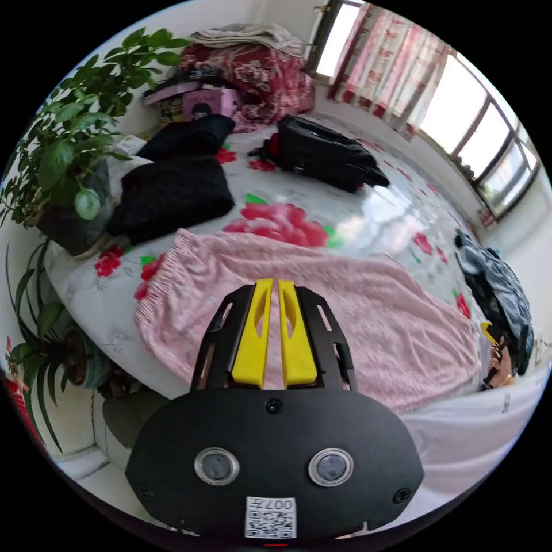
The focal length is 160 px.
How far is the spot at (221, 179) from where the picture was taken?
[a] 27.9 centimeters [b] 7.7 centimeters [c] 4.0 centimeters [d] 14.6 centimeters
a

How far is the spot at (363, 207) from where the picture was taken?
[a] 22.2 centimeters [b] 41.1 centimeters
b

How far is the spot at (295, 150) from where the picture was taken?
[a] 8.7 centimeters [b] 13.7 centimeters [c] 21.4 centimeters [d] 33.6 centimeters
d

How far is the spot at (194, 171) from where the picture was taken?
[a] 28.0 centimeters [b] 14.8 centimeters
a

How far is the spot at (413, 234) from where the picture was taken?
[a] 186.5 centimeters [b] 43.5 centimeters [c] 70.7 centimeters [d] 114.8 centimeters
b

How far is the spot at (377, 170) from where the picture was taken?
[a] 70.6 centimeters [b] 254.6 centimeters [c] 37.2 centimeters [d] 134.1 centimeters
c

